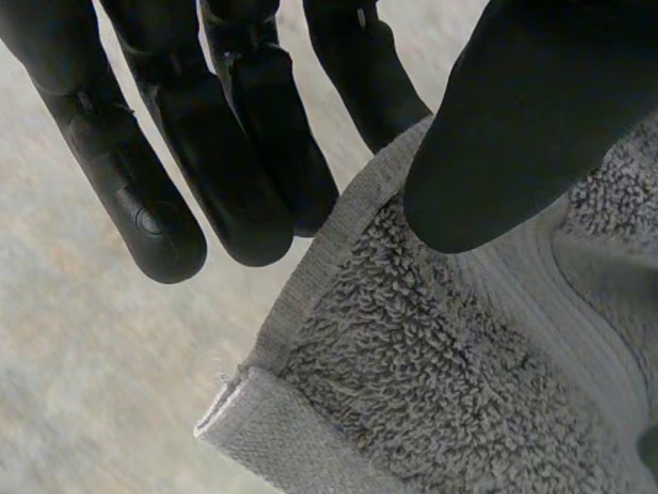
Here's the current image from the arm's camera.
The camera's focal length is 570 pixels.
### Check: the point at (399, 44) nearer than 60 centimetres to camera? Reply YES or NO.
NO

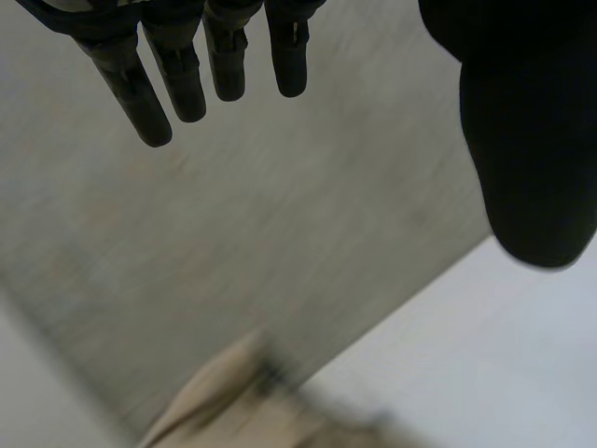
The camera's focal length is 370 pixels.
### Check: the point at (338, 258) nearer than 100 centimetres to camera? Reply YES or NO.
YES

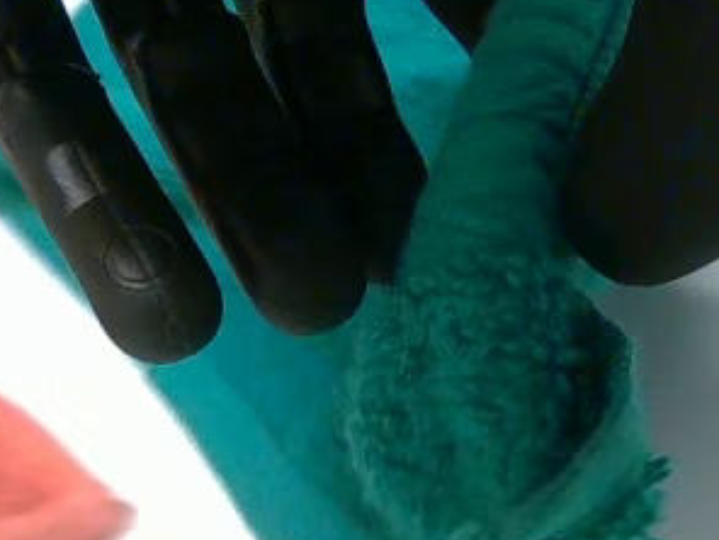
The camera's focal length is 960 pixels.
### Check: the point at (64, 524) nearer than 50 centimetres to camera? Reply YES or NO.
YES

